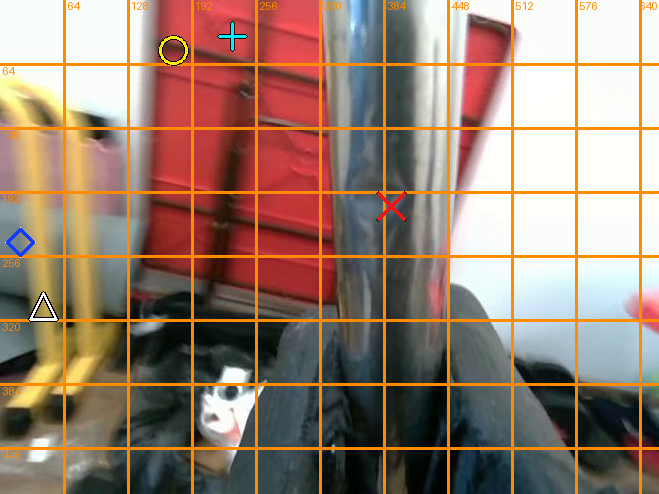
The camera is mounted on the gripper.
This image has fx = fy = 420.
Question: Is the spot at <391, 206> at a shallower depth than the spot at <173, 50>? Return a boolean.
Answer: True

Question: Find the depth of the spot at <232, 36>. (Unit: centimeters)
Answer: Roughly 102.0 centimeters.

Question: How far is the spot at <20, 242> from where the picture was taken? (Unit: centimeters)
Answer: Roughly 98.4 centimeters.

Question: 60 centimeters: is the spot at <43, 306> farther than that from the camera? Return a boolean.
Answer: True

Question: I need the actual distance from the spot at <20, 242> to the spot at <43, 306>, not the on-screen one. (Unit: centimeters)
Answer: Roughly 16.0 centimeters.

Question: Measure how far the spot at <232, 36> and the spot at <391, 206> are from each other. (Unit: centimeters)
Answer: Roughly 109.6 centimeters.

